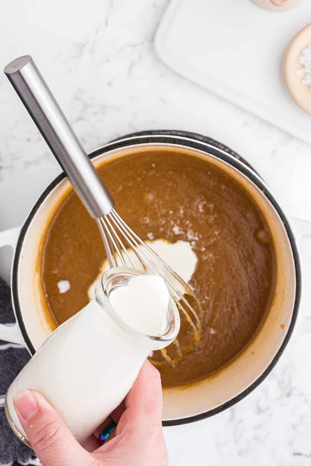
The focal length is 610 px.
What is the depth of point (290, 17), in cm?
47.3
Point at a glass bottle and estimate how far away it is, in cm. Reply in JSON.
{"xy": [90, 361], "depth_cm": 34.4}
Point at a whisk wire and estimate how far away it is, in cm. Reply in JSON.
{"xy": [148, 257], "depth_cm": 45.2}
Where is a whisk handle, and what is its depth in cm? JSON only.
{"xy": [58, 135], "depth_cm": 40.7}
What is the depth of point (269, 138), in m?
0.485
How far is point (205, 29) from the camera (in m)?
0.477
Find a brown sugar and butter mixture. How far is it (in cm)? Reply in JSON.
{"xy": [174, 219], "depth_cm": 48.6}
